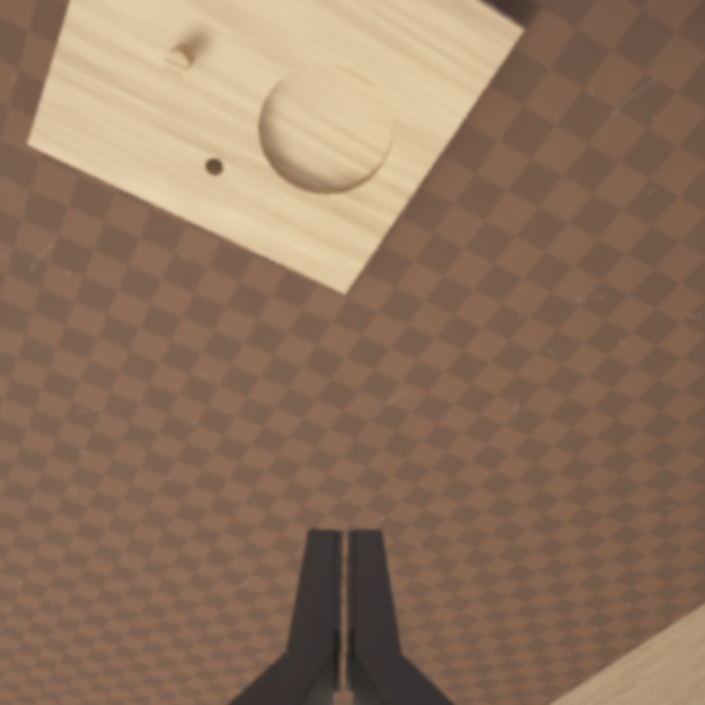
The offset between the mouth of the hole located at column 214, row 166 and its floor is 0.008 m.
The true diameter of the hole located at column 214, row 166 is 0.007 m.
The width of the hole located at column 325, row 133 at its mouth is 0.047 m.
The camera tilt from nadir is 39 degrees.
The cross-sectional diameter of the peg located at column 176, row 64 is 0.008 m.
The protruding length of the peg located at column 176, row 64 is 0.010 m.
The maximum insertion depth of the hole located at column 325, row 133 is 0.006 m.
